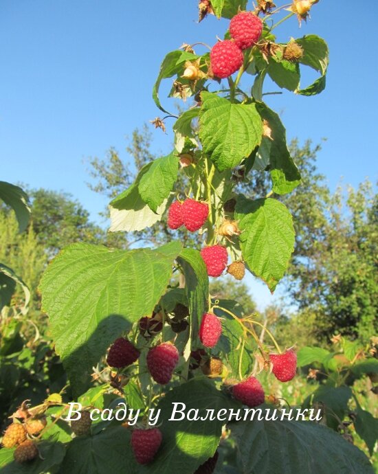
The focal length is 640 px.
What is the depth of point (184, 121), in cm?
46.9
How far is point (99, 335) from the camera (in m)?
0.32
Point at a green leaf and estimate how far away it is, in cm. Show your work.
Location: (100, 299)
Edge pixels: (56, 352), (173, 242)
Span in pixels = sqrt((173 - 56)^2 + (352 - 242)^2) = 161 px
Actual span: about 8.5 cm
Distance = focal length * actual span / span in pixels = 640 * 8.5 / 161 = 33.8 cm
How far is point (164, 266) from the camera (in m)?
0.35
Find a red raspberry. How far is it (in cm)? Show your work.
Location: (162, 362)
Edge pixels: (158, 382), (166, 342)
Span in pixels = sqrt((166 - 158)^2 + (382 - 342)^2) = 41 px
Actual span: about 2.5 cm
Distance = focal length * actual span / span in pixels = 640 * 2.5 / 41 = 39.0 cm
